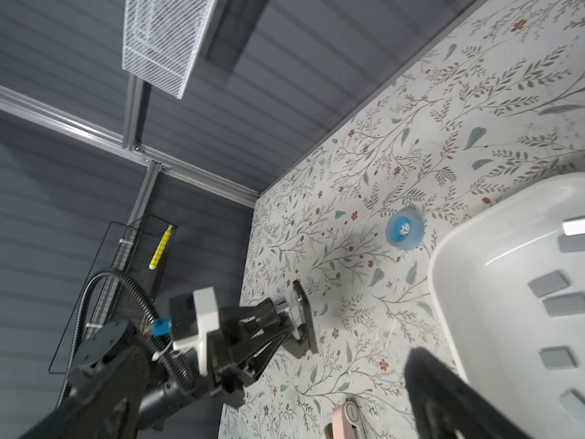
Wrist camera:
The camera depth at the surface at column 183, row 273 is 84.0 cm.
Measured point to point, the surface at column 415, row 436 and the surface at column 221, row 181 are 85.5 cm apart.
By my estimate, the surface at column 0, row 276 is 60.1 cm from the camera.
The camera's distance to the surface at column 402, row 112 is greater than its distance to the surface at column 415, row 436 by 16.3 cm.
